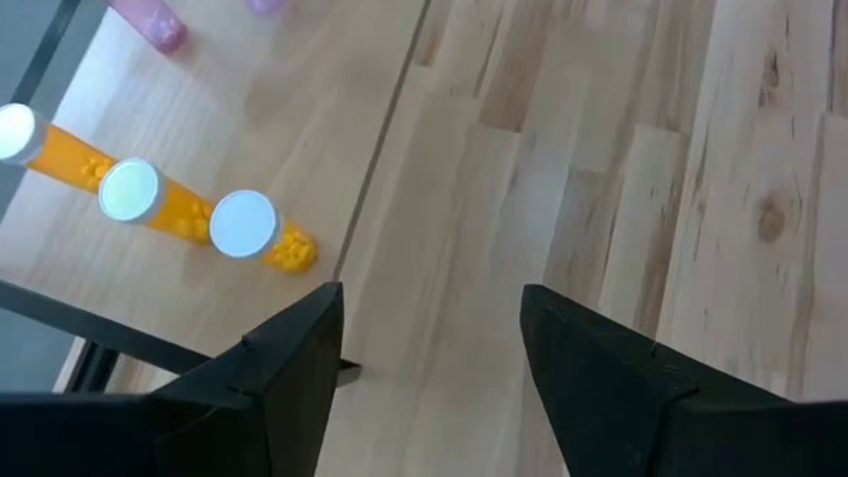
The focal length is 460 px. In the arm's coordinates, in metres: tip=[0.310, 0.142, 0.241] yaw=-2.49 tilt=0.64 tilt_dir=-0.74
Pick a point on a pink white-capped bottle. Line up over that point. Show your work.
Pink white-capped bottle: pixel (144, 11)
Spot straight below the gripper: (460, 343)
Gap right in the picture ≈ -0.161 m
Gap up in the picture ≈ 0.171 m
Picture right, in the arm's axes = (cos(yaw), sin(yaw)) = (cos(-2.49), sin(-2.49)) = (-0.795, -0.606)
Picture up, in the arm's axes = (-sin(yaw), cos(yaw)) = (0.606, -0.795)
Move = gap right * picture right + gap up * picture up = -0.161 * (-0.795, -0.606) + 0.171 * (0.606, -0.795) = (0.232, -0.038) m
Goal = tip + move = (0.310, 0.142) + (0.232, -0.038) = (0.542, 0.104) m
Distance to move = sqrt(0.232^2 + (-0.038)^2) = 0.235 m
Lined up already (within 0.02 m)? 0.235 >= 0.02, so no
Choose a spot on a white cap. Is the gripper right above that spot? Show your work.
White cap: pixel (244, 227)
Spot straight below the gripper: (460, 343)
Gap right in the picture ≈ -0.075 m
Gap up in the picture ≈ 0.036 m
Picture right, in the arm's axes = (cos(yaw), sin(yaw)) = (cos(-2.49), sin(-2.49)) = (-0.795, -0.606)
Picture up, in the arm's axes = (-sin(yaw), cos(yaw)) = (0.606, -0.795)
Move = gap right * picture right + gap up * picture up = -0.075 * (-0.795, -0.606) + 0.036 * (0.606, -0.795) = (0.081, 0.017) m
Goal = tip + move = (0.310, 0.142) + (0.081, 0.017) = (0.391, 0.159) m
Distance to move = sqrt(0.081^2 + 0.017^2) = 0.083 m
Lined up (within 0.02 m)? 0.083 >= 0.02, so no
